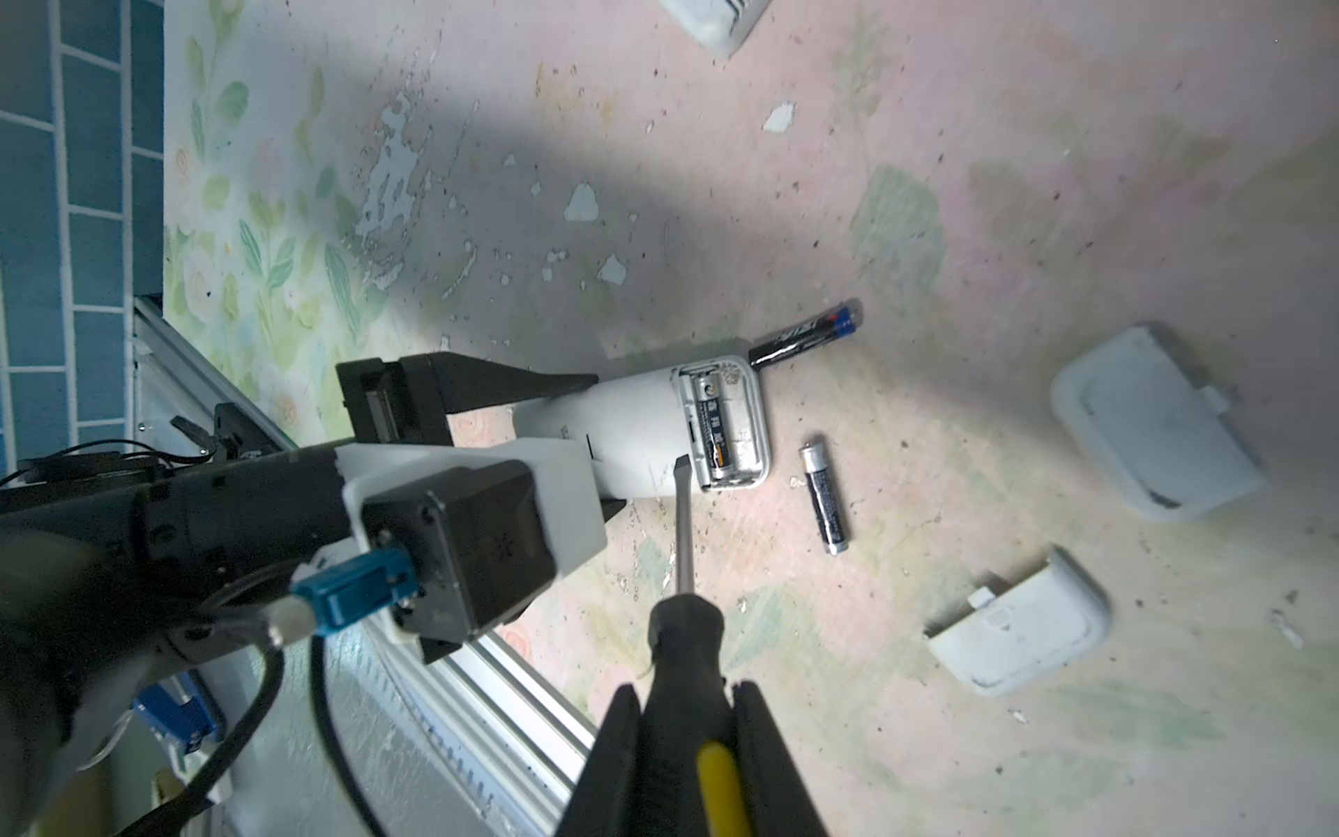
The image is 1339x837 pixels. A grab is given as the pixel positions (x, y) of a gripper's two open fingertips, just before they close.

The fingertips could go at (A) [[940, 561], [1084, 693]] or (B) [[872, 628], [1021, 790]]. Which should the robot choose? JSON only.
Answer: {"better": "A", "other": "misses"}

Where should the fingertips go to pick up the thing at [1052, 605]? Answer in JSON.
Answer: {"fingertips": [[952, 561], [1065, 690]]}

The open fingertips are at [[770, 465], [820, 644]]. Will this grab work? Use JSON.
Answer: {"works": false, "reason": "misses"}

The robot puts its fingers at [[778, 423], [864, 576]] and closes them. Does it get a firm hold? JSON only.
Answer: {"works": true}

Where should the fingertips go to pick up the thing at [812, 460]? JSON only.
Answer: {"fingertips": [[789, 503], [863, 488]]}

